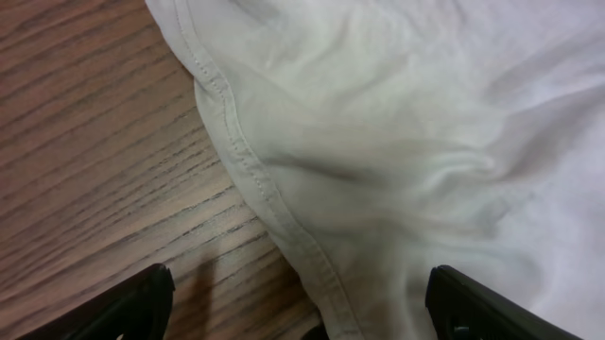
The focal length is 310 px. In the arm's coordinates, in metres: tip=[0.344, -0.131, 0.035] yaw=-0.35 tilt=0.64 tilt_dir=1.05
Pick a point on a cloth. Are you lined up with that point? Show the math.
Cloth: at (402, 113)
Going straight down, the gripper lands at: (288, 266)
Gap right in the image ≈ 0.050 m
Gap up in the image ≈ 0.067 m
Image right, in the arm's axes = (cos(yaw), sin(yaw)) = (cos(-0.35), sin(-0.35)) = (0.939, -0.343)
Image up, in the arm's axes = (-sin(yaw), cos(yaw)) = (0.343, 0.939)
Move = gap right × image right + gap up × image up = 0.050 × (0.939, -0.343) + 0.067 × (0.343, 0.939) = (0.070, 0.046) m
New position = tip + move = (0.344, -0.131) + (0.070, 0.046) = (0.414, -0.085) m
Length of the move = √(0.070² + 0.046²) = 0.084 m
Lined up (within 0.02 m)? 0.084 ≥ 0.02, so no
